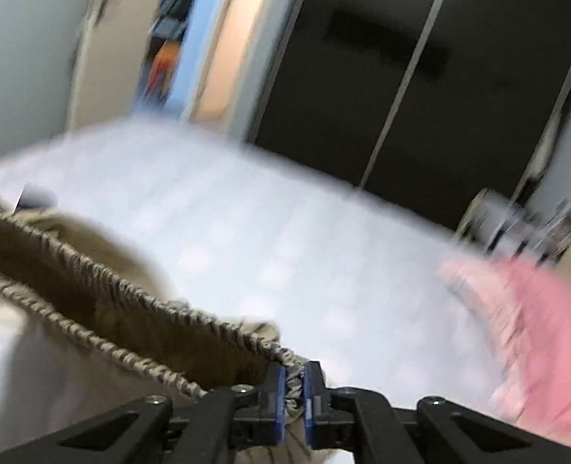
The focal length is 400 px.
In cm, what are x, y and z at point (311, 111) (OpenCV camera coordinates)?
(13.3, -64.9, 207.0)

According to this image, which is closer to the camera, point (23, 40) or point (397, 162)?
point (23, 40)

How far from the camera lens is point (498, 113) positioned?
5.933 ft

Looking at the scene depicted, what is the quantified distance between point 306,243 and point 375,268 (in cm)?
19.2

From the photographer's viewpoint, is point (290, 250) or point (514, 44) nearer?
point (290, 250)

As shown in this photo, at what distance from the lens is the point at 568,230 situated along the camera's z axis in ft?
4.699

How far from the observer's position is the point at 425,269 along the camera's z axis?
3.657 ft

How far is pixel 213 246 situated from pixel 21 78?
134.5 centimetres

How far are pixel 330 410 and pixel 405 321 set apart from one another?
31.81 inches

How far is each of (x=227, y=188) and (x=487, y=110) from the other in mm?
1475

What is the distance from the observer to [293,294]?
2.652 ft

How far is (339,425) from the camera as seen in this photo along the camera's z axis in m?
0.086

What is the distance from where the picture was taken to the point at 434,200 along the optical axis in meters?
2.042

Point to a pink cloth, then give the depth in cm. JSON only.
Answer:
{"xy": [556, 333], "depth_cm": 73.1}

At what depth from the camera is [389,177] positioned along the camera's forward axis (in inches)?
81.69

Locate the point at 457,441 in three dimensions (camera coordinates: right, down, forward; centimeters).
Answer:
(3.3, 3.9, 6.2)

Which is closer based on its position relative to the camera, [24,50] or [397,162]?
[24,50]

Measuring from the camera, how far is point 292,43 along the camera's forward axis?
6.425 feet
